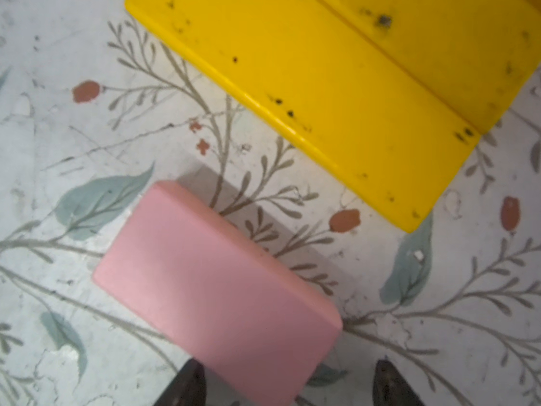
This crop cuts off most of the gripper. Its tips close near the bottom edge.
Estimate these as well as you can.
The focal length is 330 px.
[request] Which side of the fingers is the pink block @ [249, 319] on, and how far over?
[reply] left by 1.1 centimetres
